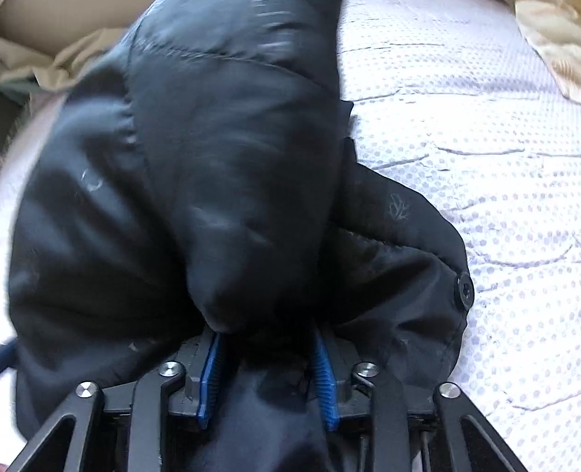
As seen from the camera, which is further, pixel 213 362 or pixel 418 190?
pixel 418 190

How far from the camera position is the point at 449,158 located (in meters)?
0.147

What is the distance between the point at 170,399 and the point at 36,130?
2.967 feet

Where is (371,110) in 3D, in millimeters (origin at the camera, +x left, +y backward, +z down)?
(-57, -179, -87)

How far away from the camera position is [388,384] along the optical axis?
2.68 inches

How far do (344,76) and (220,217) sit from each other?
18.8 cm

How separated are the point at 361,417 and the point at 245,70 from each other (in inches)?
4.39

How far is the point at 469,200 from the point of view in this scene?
5.28 inches

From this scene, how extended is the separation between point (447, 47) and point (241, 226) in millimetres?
271

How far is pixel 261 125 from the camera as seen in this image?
8.5cm

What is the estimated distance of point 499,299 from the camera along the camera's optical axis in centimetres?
11.0

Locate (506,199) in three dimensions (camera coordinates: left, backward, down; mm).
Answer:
(-126, -130, -22)

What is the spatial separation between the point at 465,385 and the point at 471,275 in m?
0.053

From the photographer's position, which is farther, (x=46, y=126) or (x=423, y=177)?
(x=46, y=126)

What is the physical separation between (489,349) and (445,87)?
181 millimetres

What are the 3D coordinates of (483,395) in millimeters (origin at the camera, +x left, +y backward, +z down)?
(-91, -93, 71)

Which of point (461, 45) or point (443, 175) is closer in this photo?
point (443, 175)

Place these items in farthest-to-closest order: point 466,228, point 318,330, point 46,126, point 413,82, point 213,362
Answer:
point 46,126 → point 413,82 → point 466,228 → point 318,330 → point 213,362

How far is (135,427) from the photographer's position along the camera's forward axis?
0.166 ft

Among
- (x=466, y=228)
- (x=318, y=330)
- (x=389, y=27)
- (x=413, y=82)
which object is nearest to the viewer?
(x=318, y=330)

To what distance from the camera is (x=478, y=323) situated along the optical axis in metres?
0.109

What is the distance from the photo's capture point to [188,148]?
83mm

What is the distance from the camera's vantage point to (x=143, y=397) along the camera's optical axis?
0.061m
